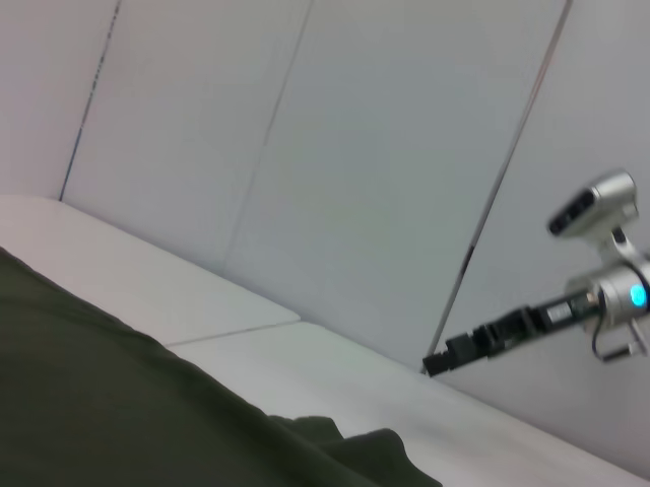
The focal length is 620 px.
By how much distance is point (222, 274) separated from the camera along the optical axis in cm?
98.7

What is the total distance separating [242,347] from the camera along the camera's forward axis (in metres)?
0.710

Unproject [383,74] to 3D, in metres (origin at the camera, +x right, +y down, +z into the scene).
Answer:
(0.092, -0.243, 0.876)

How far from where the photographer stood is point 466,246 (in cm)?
83.8

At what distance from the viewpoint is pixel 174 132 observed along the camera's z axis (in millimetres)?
1011

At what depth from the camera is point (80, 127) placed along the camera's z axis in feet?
3.508

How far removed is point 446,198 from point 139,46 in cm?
56.9

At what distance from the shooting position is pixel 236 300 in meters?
0.887

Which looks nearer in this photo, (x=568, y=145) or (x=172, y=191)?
(x=568, y=145)

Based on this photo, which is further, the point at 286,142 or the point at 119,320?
the point at 286,142

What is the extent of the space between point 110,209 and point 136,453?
71.3 cm

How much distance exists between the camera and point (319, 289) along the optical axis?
3.031 feet

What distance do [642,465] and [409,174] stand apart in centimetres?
47.0

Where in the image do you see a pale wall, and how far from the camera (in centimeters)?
[354,153], 89.5 centimeters

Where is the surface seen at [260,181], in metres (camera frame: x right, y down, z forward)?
(-0.089, -0.102, 0.956)

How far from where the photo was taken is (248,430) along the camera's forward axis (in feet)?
1.635

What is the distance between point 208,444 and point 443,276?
1.558 feet

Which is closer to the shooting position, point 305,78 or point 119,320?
point 119,320
